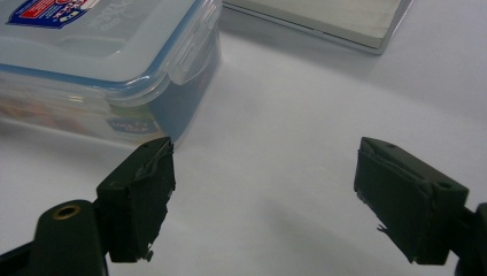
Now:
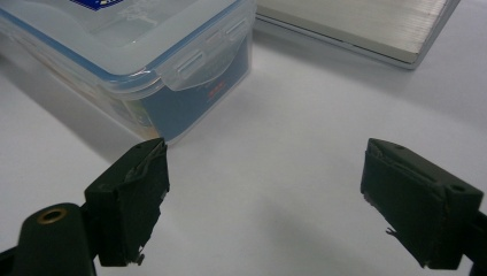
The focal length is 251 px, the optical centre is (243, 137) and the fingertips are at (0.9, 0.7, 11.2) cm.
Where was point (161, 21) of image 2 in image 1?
[138, 24]
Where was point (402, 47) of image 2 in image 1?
[368, 33]
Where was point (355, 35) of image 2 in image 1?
[324, 22]
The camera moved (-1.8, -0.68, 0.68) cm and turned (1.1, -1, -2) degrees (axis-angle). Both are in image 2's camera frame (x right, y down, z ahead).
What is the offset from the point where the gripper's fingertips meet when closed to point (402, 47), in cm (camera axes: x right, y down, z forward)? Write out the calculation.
In image 1: (368, 33)
Lens distortion: small
With the camera's turn undone = (368, 33) rotated by (-1.1, 1, 2) degrees = (376, 42)
Shift in x = 376 - 402 = -26 px
Pixels from centre = 376 - 243 = 133 px
Depth = (focal length * move right - pixels from centre * move ahead) / shift = (251 * (-1.8) - 133 * 0.68) / (-26) = (-451.8 - 90.44) / (-26) = -542.24 / (-26) = 20.9 cm
Right of the camera ≈ 13.5 cm
Down from the camera ≈ -7.6 cm
Offset = (right, down, depth) - fingertips = (13.5, -7.6, 20.9) - (0.9, 0.7, 11.2) = (12.6, -8.3, 9.7) cm
Is that point where the fingertips would close? no
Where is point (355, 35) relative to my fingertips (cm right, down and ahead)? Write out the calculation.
In image 1: (324, 22)
Lens distortion: small
With the camera's turn undone = (324, 22) rotated by (-1.1, 1, 2) degrees = (332, 30)
Shift in x = 332 - 355 = -23 px
Pixels from centre = 332 - 243 = 89 px
Depth = (focal length * move right - pixels from centre * move ahead) / shift = (251 * (-1.8) - 89 * 0.68) / (-23) = (-451.8 - 60.52) / (-23) = -512.32 / (-23) = 22.3 cm
Right of the camera ≈ 10.1 cm
Down from the camera ≈ -9.2 cm
Offset = (right, down, depth) - fingertips = (10.1, -9.2, 22.3) - (0.9, 0.7, 11.2) = (9.2, -9.9, 11.1) cm
Is that point where the fingertips would close? no
